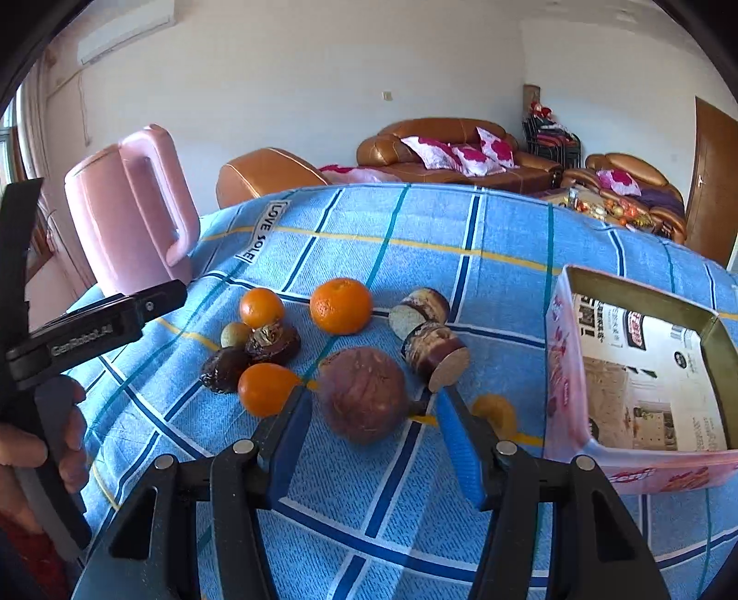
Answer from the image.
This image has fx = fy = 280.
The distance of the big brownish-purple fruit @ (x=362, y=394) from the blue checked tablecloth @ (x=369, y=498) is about five centimetres.
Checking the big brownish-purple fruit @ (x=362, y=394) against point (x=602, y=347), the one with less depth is the big brownish-purple fruit @ (x=362, y=394).
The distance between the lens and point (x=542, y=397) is fifteen centimetres.
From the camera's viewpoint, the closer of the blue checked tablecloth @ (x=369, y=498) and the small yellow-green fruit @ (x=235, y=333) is the blue checked tablecloth.
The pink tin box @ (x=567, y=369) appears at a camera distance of twelve centimetres.
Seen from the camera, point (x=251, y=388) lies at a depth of fifteen centimetres.
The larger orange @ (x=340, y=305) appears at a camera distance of nineteen centimetres.
